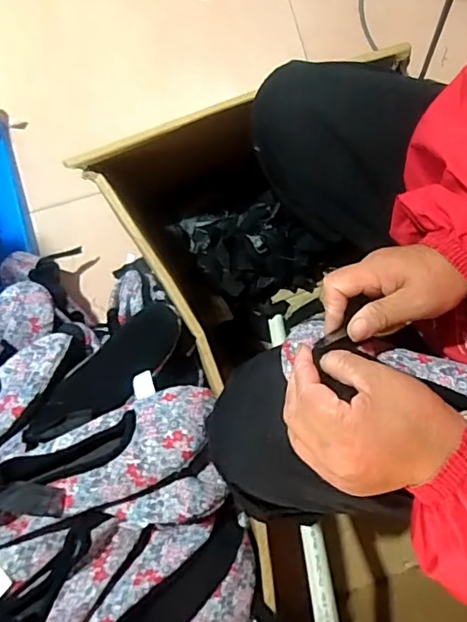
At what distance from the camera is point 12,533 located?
0.62m

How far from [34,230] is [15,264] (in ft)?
0.33

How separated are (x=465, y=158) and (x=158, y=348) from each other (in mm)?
447

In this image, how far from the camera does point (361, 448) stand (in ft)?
1.06

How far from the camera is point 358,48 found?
853 mm

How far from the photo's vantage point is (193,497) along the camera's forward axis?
61.5cm

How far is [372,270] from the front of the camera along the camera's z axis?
361 mm

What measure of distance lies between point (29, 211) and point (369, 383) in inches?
32.20

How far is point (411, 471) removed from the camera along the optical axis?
0.33 m

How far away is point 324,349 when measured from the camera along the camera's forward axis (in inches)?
14.75

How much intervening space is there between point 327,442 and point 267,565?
1.132ft

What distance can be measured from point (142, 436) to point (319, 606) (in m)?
0.26

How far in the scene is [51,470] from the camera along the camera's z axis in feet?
2.02

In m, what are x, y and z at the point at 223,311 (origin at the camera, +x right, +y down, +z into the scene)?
(-0.004, -0.012, 0.834)

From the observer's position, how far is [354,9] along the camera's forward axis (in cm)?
84.4

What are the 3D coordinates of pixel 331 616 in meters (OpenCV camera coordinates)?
(0.116, 0.305, 0.591)

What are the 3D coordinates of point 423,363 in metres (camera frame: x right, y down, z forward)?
(0.156, 0.040, 0.391)
